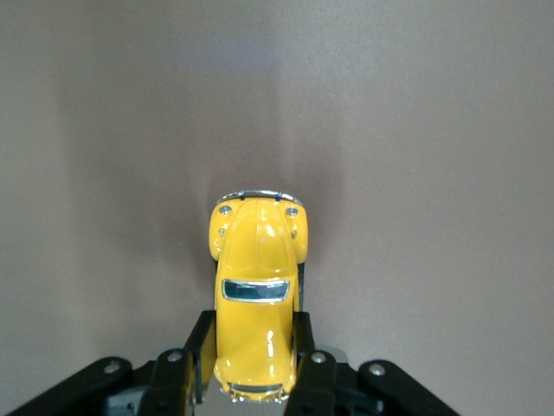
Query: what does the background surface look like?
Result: plain, smooth gray
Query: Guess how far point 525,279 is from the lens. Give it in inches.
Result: 6.9 in
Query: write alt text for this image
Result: A yellow toy car sits between two black gripper fingers above a plain gray surface.
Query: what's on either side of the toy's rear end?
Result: black gripper fingers
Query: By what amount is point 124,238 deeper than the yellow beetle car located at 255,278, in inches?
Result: 1.2 in
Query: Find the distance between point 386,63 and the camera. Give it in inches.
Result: 6.2 in
